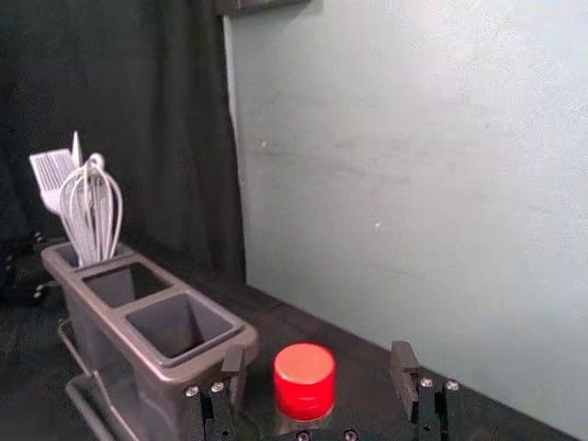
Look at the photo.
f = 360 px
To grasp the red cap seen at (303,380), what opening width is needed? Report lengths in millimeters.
around 29 millimeters
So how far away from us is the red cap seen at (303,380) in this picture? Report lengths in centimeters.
around 16.0 centimeters
